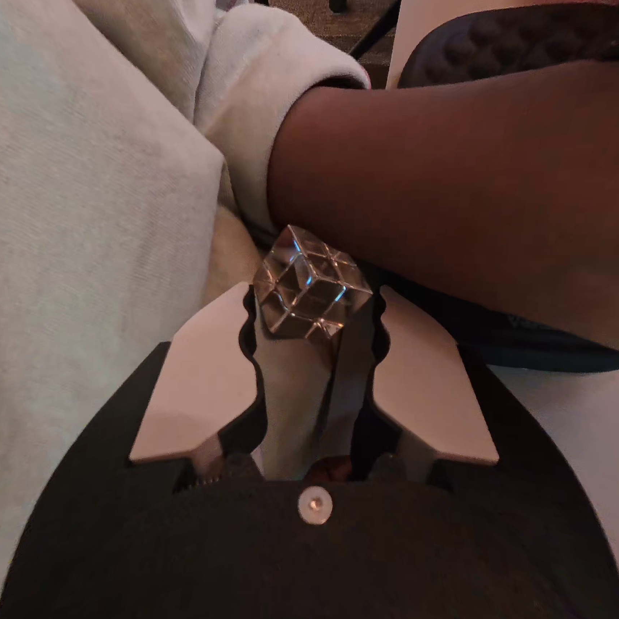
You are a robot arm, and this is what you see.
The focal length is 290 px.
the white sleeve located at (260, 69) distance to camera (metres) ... 0.122
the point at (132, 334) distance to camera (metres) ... 0.108
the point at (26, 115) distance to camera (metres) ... 0.078
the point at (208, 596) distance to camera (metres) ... 0.041
